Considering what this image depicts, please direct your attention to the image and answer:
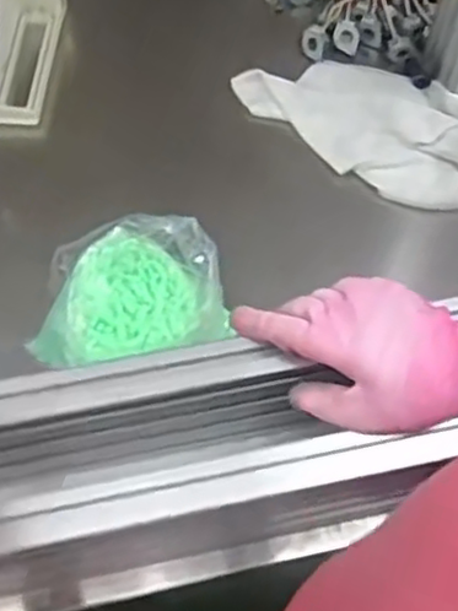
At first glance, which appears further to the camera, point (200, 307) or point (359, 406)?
point (200, 307)

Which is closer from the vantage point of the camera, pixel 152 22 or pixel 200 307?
pixel 200 307

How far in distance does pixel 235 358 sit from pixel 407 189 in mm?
290

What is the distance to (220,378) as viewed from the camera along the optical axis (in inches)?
20.36

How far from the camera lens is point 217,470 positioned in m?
0.491

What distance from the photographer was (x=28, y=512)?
47.8 centimetres

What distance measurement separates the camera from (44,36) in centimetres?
81.5

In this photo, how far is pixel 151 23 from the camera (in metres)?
1.063

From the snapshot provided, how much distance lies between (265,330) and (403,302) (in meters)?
0.087

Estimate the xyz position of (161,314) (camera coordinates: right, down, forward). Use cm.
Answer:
(-4.8, 0.6, 59.2)

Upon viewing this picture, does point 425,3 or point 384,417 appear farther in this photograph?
point 425,3

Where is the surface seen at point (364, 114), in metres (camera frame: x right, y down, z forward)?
(0.125, -0.176, 0.744)

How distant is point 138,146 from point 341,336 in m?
0.486

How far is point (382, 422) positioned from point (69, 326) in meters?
0.223

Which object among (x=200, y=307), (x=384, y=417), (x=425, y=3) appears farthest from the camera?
(x=425, y=3)

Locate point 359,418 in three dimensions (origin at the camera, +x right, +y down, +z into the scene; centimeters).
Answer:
(7.7, 6.7, 48.2)

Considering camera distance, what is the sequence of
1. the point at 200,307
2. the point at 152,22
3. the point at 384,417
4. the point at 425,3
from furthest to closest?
the point at 152,22 → the point at 425,3 → the point at 200,307 → the point at 384,417

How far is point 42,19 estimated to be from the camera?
2.660 feet

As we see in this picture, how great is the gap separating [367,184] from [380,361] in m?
0.292

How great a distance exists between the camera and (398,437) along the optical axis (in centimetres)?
47.9

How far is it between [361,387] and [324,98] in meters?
0.380

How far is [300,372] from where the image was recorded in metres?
0.510

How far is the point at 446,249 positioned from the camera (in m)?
0.886
